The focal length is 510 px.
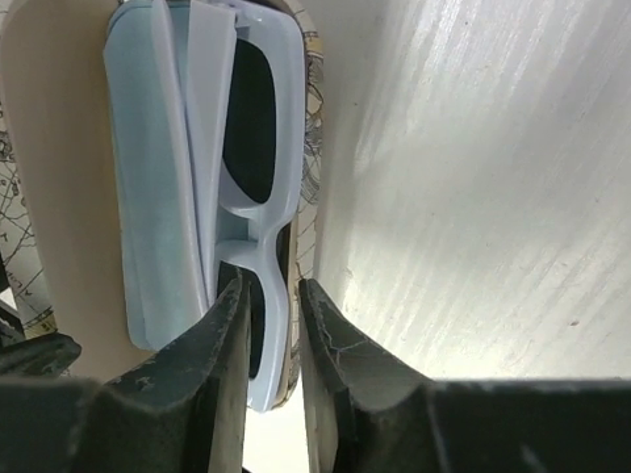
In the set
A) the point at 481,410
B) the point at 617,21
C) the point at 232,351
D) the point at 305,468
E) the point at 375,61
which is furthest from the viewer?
the point at 305,468

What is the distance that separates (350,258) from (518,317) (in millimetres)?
54

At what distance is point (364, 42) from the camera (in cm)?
13.8

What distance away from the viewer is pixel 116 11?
0.133 metres

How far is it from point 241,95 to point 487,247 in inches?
3.20

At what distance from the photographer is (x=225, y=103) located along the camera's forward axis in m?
0.131

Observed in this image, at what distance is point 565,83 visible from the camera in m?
0.122

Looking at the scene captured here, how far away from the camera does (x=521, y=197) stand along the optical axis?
139 millimetres

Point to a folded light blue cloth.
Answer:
(151, 176)

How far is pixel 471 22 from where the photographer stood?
0.125 metres

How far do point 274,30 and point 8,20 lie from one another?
0.191 ft

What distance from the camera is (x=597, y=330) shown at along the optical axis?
0.481 feet

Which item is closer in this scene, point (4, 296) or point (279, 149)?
point (279, 149)

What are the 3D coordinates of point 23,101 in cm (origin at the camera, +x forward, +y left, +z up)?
(11.0, 6.6, 3.0)

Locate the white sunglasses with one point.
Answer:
(257, 150)

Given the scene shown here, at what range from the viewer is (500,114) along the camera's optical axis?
5.18 inches

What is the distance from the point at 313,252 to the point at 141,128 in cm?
6.5

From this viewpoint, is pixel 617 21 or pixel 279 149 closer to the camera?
pixel 617 21

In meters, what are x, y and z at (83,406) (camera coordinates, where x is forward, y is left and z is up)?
(0.033, 0.015, -0.011)
